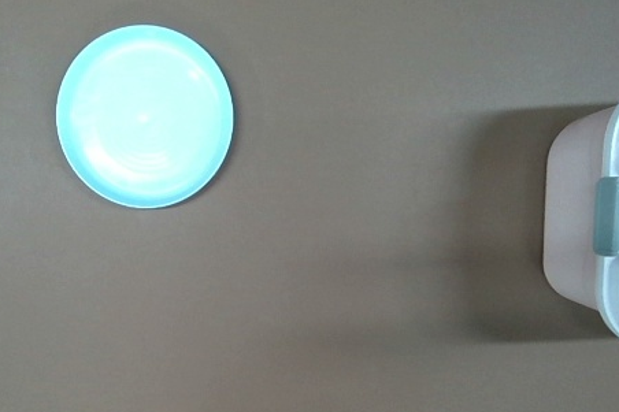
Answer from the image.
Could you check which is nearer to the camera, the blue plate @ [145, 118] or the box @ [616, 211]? the box
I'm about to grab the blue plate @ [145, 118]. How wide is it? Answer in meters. 0.186 meters
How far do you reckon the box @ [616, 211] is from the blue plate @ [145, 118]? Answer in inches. 17.4 inches
